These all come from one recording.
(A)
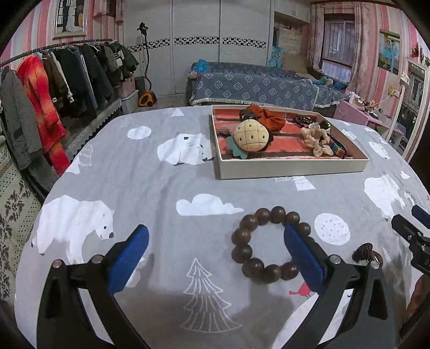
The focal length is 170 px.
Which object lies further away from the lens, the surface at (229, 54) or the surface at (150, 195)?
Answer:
The surface at (229, 54)
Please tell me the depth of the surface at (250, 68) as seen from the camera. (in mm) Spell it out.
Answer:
Two thousand six hundred sixty-nine millimetres
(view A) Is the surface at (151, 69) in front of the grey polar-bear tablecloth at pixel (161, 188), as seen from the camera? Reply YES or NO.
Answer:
NO
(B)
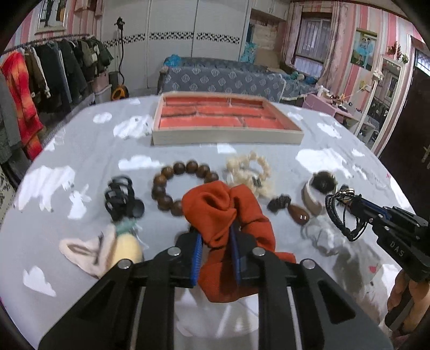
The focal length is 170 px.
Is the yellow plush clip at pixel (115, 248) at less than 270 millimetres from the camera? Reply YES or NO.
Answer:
YES
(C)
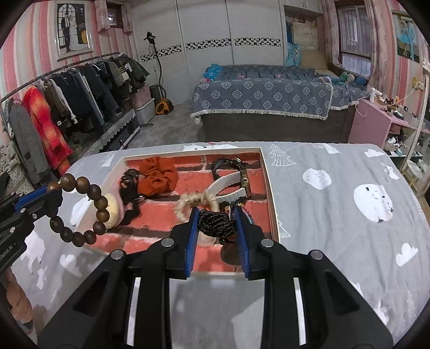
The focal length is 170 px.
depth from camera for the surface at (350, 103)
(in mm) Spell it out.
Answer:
One thousand one hundred fifty-six millimetres
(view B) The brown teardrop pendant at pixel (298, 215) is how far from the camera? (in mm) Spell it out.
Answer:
Two hundred two millimetres
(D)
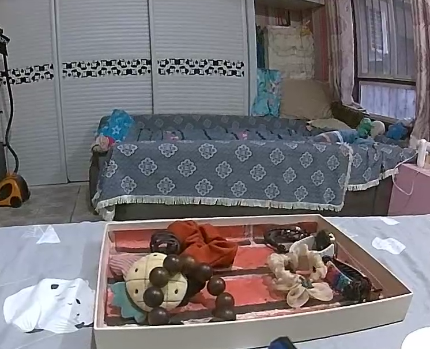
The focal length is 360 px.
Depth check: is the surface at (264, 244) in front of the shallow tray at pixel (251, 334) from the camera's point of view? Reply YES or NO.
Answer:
NO
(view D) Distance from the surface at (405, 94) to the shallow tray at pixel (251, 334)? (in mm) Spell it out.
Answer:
Three thousand three hundred sixty-five millimetres
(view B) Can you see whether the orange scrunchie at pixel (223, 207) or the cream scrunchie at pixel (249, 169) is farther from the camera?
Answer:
The cream scrunchie
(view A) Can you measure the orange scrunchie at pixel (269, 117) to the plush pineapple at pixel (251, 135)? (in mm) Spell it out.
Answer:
One hundred forty-eight millimetres
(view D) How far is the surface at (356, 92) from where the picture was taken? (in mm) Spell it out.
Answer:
Three thousand six hundred eighteen millimetres
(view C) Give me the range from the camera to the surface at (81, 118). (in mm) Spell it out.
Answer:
One thousand one hundred thirty-three millimetres
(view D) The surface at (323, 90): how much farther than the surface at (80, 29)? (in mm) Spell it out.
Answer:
Seven hundred seven millimetres
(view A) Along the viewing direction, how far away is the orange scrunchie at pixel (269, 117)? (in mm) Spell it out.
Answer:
Three hundred sixty-seven millimetres
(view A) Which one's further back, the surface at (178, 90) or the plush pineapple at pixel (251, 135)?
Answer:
The surface at (178, 90)
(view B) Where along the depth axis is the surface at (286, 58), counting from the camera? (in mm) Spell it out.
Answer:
Two thousand six hundred twelve millimetres
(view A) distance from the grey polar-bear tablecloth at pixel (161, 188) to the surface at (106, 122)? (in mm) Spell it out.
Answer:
Two thousand sixty-two millimetres
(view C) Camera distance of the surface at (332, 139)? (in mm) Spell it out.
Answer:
One thousand four hundred sixty-one millimetres
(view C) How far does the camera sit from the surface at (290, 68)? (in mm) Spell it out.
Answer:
Two thousand four hundred forty millimetres
